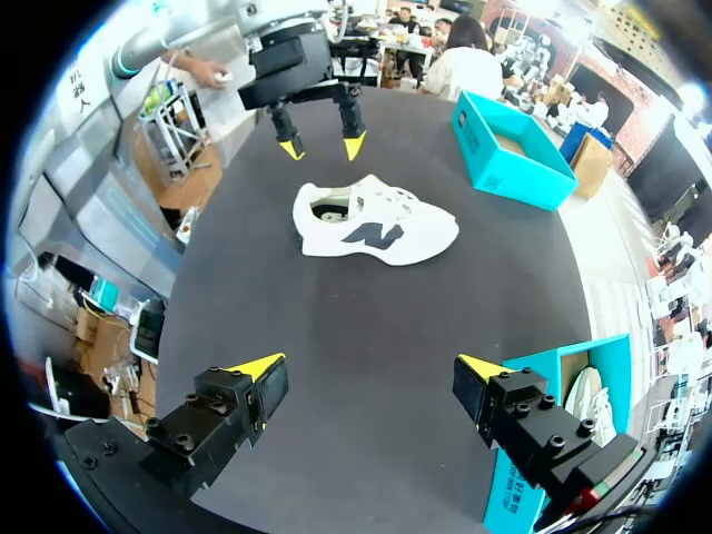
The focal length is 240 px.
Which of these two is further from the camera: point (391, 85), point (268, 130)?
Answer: point (391, 85)
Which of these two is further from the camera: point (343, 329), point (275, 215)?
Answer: point (275, 215)
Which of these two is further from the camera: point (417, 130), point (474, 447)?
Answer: point (417, 130)
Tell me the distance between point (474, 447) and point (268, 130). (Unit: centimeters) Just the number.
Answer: 92.3
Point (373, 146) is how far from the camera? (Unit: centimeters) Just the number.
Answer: 55.4
